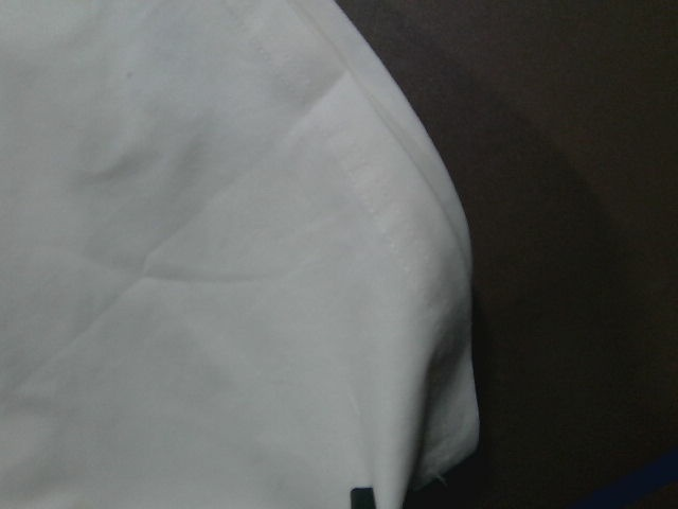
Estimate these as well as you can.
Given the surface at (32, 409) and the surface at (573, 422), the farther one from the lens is the surface at (32, 409).
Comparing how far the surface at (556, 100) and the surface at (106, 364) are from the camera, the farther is the surface at (106, 364).
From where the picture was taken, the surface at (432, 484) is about 18 centimetres away.
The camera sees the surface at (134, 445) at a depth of 21 centimetres.
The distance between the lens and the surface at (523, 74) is 18 centimetres.
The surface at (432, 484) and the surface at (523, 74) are 16 centimetres apart.
